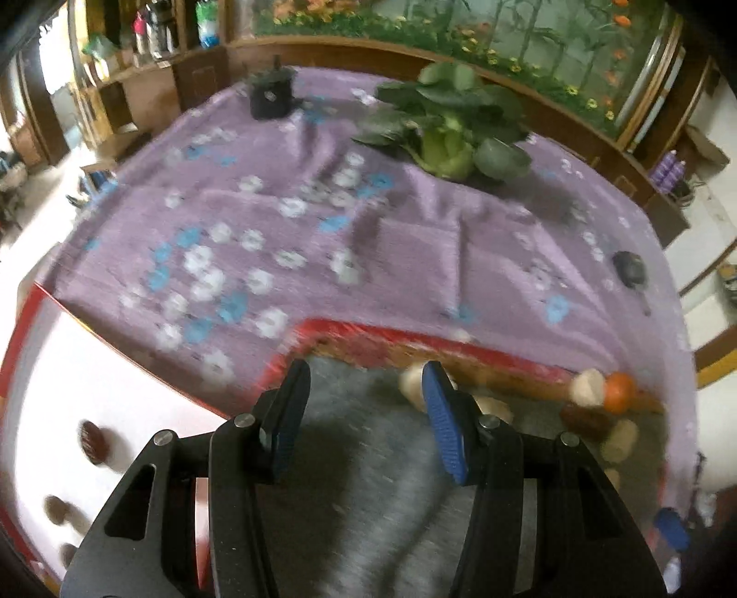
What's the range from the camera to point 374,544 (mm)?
The depth is 108 millimeters.
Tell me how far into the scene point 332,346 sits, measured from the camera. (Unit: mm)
Around 159 millimeters.
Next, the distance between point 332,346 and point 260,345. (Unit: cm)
Close to 4.5 centimeters.
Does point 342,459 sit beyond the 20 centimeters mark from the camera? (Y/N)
N.
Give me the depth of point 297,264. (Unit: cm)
That's 19.2 centimeters.
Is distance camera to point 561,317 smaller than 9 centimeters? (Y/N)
N.
